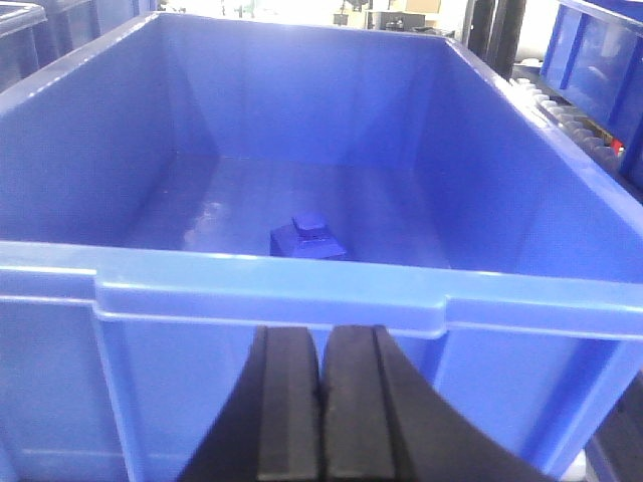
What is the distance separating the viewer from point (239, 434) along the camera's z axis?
74mm

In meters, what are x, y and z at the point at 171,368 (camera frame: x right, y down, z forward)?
(-0.062, 0.059, 0.203)

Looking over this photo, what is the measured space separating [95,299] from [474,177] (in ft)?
1.106

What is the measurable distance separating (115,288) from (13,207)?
16.3 centimetres

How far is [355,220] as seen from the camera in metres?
0.528

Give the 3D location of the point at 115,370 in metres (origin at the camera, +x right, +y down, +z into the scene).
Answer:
(-0.083, 0.059, 0.200)

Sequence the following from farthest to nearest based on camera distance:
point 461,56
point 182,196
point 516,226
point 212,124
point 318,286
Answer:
point 212,124 > point 182,196 > point 461,56 > point 516,226 > point 318,286

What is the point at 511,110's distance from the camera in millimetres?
367

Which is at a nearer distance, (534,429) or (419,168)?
(534,429)

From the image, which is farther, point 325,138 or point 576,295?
point 325,138

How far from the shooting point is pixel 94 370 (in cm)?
21.0

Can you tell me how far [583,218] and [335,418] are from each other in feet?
0.778

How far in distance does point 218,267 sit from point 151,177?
1.265 ft

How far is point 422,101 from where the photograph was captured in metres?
0.594

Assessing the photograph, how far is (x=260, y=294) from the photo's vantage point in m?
0.171

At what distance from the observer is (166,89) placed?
0.573m

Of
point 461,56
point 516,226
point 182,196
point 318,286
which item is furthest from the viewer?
point 182,196

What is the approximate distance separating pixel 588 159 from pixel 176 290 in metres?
0.245

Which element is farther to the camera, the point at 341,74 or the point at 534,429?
the point at 341,74

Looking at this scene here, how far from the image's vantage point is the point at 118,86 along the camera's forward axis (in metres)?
0.434

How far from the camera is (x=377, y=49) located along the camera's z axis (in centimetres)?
56.8

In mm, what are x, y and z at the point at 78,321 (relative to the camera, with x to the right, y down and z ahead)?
(-95, 38, 194)

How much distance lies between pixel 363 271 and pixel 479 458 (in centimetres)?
11.8
